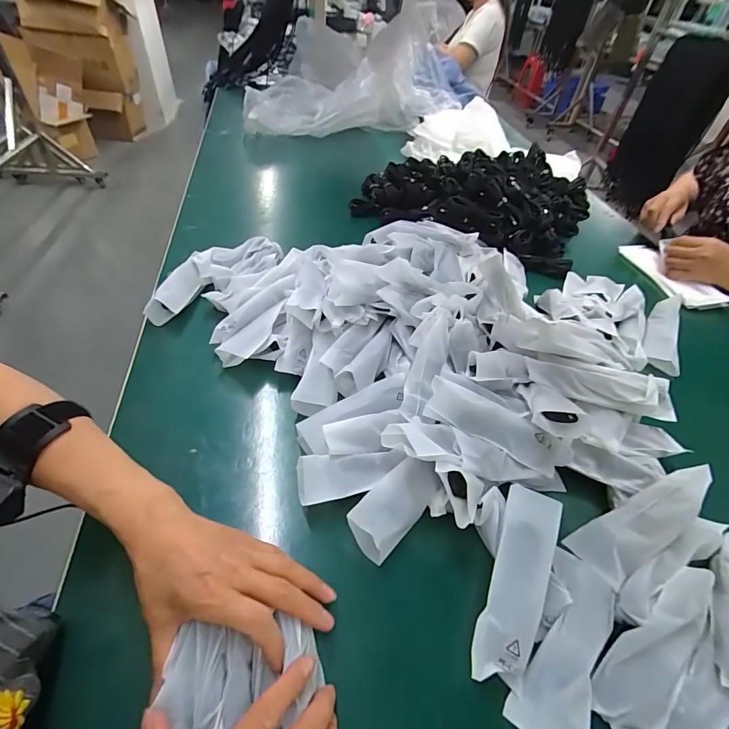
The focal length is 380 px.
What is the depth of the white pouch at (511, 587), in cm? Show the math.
Endpoints: (528, 488), (480, 682)
Physical size ≈ 17.1 cm
Apparent size = sqrt((528 - 480)^2 + (682 - 488)^2) = 200 px
Distance from the camera = focal length * physical size / apparent size = 380 * 17.1 / 200 = 32.5 cm
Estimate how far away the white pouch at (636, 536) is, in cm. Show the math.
Endpoints: (594, 567), (707, 465)
Physical size ≈ 15.0 cm
Apparent size = sqrt((707 - 594)^2 + (567 - 465)^2) = 152 px
Distance from the camera = focal length * physical size / apparent size = 380 * 15.0 / 152 = 37.5 cm
